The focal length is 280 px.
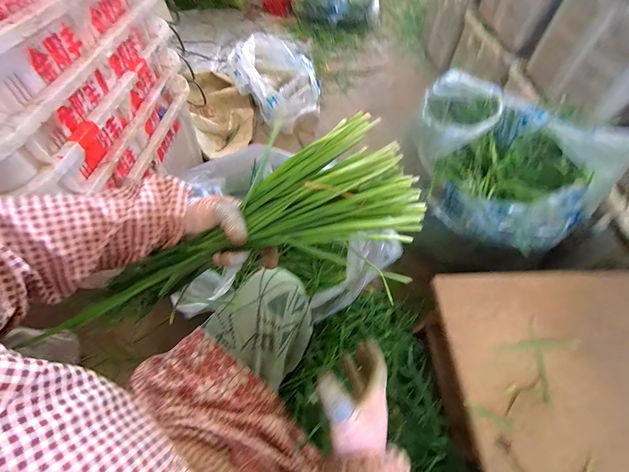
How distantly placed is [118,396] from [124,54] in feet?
2.327

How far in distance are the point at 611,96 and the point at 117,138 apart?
1293 millimetres

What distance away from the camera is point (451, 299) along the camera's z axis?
0.552 m

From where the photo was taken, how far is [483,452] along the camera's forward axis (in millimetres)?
437

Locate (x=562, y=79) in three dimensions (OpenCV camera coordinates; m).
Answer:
(0.776, -0.490, 0.879)

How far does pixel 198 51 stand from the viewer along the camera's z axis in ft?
5.513

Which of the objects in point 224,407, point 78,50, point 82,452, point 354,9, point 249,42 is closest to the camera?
point 82,452

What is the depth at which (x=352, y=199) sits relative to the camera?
303 mm

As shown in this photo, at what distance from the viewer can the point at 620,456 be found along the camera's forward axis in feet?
1.463

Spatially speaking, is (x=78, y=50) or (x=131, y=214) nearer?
(x=131, y=214)

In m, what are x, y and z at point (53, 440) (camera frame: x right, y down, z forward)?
(-0.181, 0.142, 0.194)

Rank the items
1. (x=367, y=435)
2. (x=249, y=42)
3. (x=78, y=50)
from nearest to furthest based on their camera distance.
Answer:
(x=367, y=435) → (x=78, y=50) → (x=249, y=42)

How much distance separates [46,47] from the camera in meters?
0.466

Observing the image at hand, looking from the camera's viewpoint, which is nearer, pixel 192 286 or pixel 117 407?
pixel 117 407

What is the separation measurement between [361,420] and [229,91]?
1476mm

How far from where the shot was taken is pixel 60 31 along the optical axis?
19.03 inches

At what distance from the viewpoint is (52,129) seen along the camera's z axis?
48.9 centimetres

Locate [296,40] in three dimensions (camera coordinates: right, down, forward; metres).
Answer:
(-0.117, -1.287, 1.846)

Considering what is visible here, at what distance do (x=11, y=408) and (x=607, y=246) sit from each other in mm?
1149

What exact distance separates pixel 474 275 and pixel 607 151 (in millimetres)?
401

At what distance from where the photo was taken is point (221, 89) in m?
1.382

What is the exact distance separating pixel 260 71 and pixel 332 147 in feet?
4.845
